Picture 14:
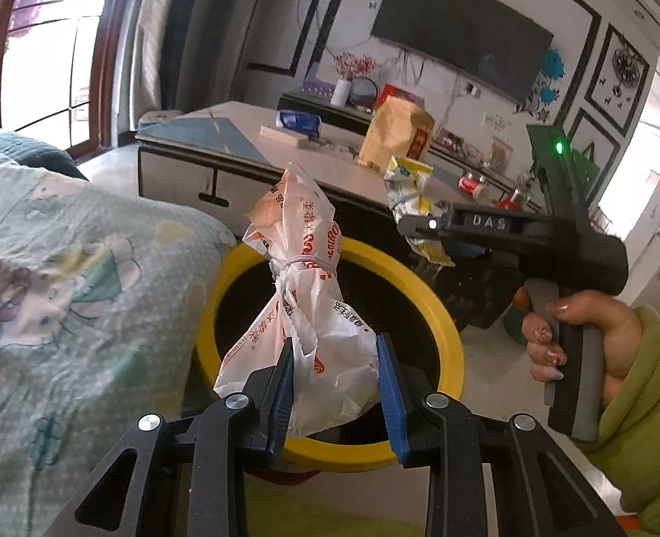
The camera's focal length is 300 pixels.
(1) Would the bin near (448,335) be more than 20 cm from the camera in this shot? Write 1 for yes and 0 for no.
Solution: 1
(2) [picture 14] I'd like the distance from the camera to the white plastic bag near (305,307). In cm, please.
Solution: approximately 12.5 cm
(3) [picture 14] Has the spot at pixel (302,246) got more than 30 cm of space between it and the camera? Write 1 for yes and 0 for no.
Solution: 0
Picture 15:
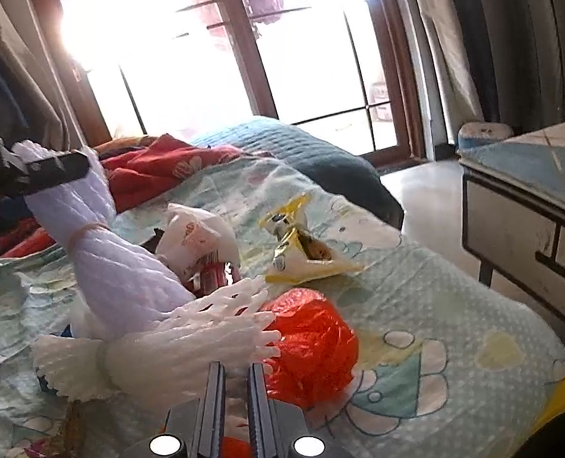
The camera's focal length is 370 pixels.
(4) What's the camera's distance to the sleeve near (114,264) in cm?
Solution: approximately 16.1 cm
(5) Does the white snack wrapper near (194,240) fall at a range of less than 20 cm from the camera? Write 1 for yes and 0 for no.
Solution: 0
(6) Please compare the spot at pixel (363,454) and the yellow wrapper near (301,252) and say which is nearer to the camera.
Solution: the spot at pixel (363,454)
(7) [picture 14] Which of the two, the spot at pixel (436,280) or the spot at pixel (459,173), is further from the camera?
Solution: the spot at pixel (459,173)
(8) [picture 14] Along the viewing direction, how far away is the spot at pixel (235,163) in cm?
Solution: approximately 72.1 cm
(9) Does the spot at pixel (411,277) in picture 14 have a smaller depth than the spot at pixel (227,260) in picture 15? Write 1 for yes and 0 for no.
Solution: 0
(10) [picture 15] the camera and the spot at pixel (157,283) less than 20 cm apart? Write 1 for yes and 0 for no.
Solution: 1
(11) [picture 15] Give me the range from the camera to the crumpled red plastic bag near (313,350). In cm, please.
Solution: approximately 17.2 cm
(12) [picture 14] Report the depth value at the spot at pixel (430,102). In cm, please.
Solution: approximately 187.7 cm
